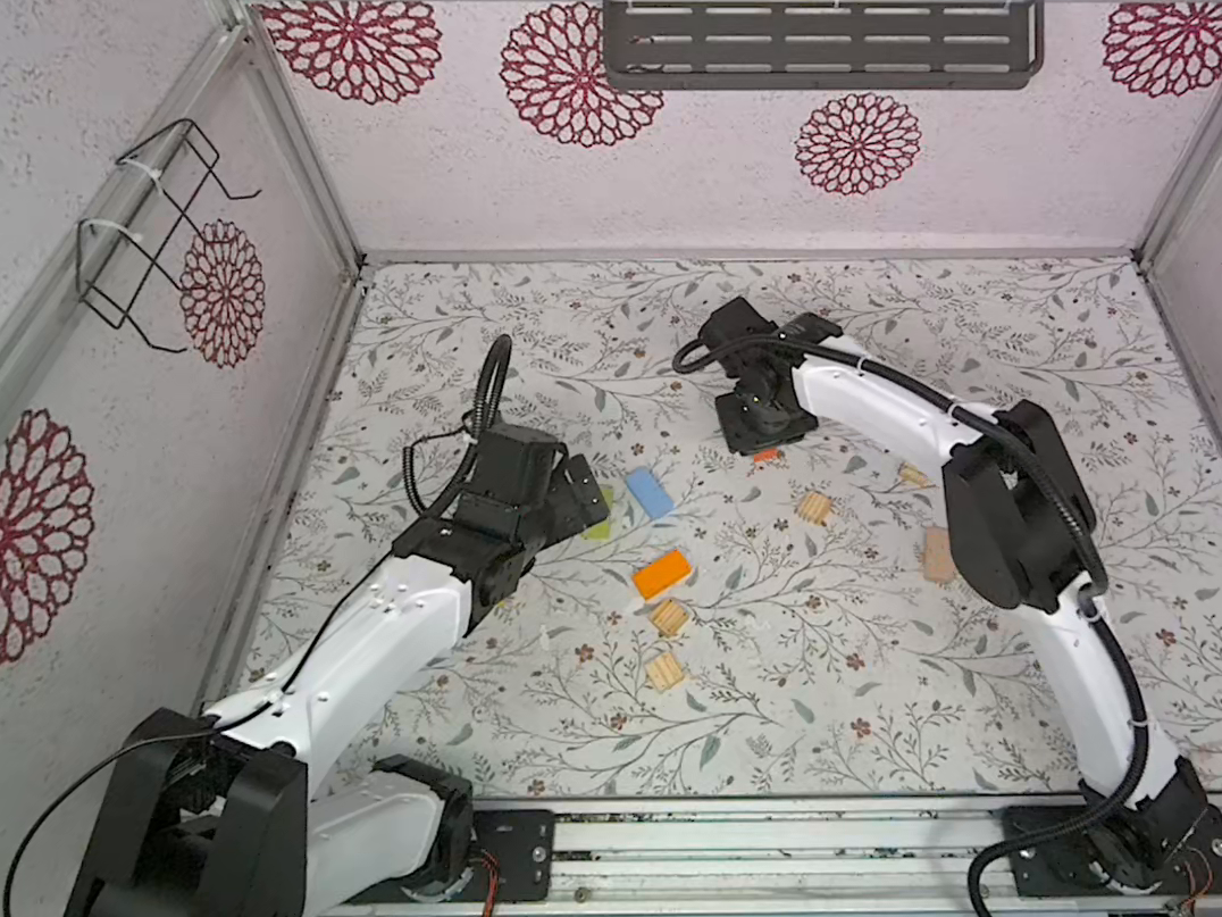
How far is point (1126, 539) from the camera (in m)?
0.954
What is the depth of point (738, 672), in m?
0.863
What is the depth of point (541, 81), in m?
1.067
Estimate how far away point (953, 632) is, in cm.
89.0
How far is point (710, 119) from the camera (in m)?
1.117
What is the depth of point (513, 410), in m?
1.067
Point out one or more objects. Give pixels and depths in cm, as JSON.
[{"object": "natural wood block", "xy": [669, 617], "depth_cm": 88.4}, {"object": "orange wood block", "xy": [652, 578], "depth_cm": 92.6}, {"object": "grooved natural block", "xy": [664, 670], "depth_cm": 85.1}, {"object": "blue wood block", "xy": [653, 495], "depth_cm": 98.3}]
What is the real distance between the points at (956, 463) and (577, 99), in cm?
72.1
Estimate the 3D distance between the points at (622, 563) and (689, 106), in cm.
57.8
